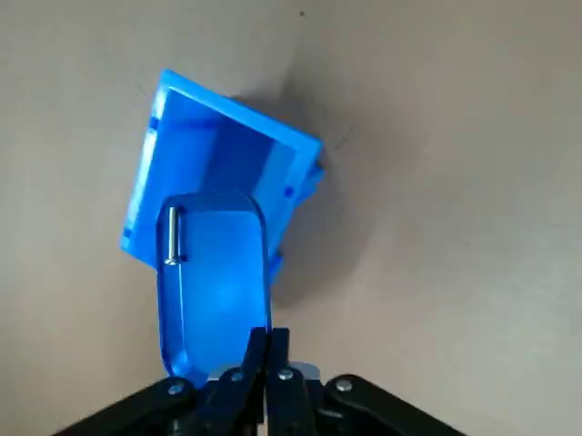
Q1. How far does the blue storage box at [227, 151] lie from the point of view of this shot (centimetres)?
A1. Approx. 30.3 cm

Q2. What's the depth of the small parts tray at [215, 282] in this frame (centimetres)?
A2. Approx. 16.9 cm

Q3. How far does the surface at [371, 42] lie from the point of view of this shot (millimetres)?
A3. Approx. 249 mm

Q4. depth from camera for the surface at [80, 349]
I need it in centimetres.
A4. Approx. 45.2 cm

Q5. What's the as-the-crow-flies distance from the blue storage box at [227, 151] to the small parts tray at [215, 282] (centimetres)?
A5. Approx. 16.2 cm

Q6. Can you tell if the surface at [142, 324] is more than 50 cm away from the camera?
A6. No

